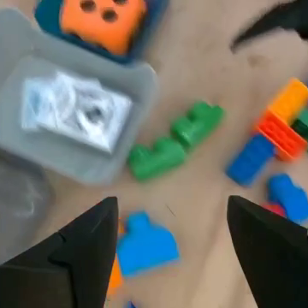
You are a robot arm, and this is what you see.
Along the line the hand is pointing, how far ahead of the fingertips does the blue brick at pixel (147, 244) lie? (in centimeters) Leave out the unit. 14.9
